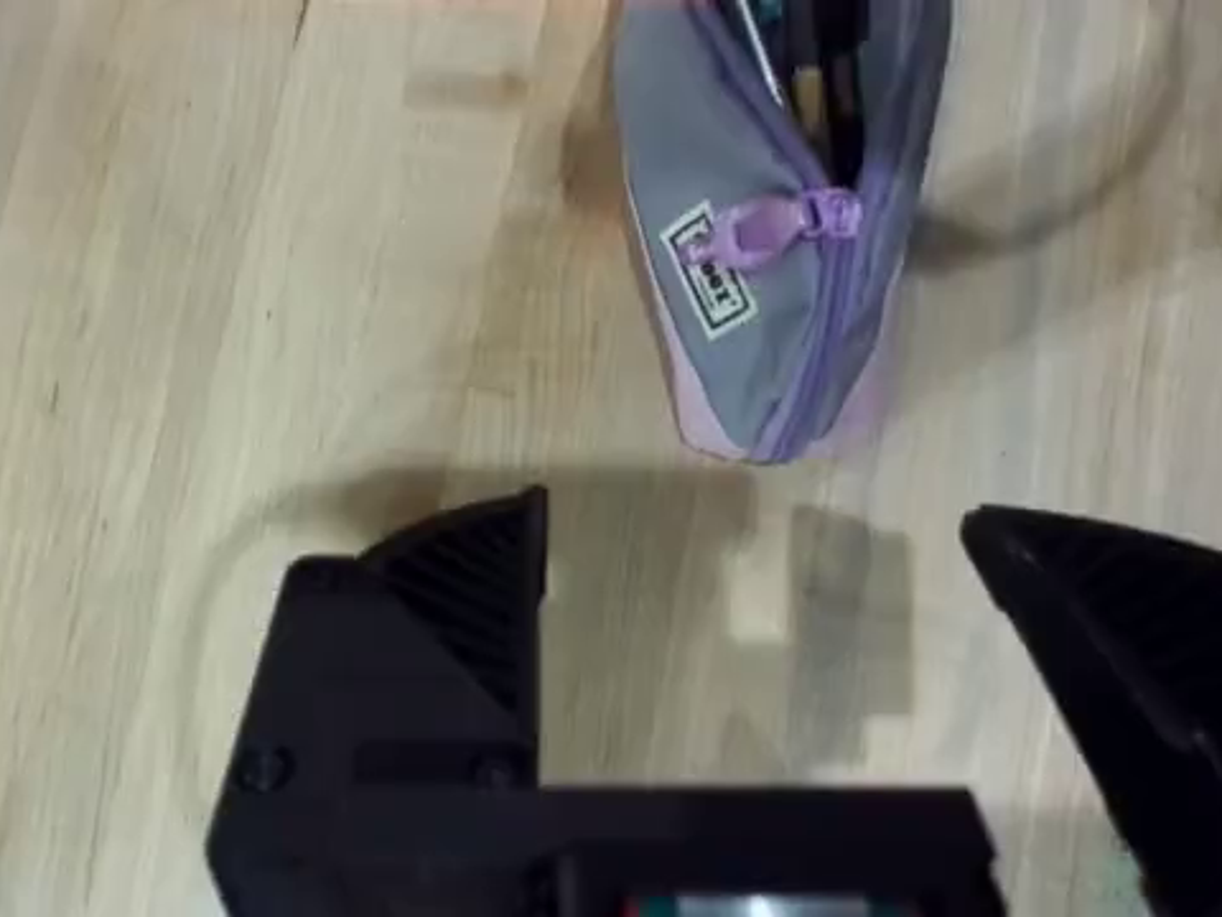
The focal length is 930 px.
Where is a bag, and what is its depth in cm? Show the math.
Position in the image: (770, 245)
Edge pixels: (637, 231), (907, 231)
Span in the image = 907 − 637 = 270 px
True span ≈ 8.7 cm
Depth = focal length × true span / span in the image = 930 × 8.7 / 270 = 30.0 cm
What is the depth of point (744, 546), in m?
0.34
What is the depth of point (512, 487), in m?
0.34
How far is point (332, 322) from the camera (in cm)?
34.8
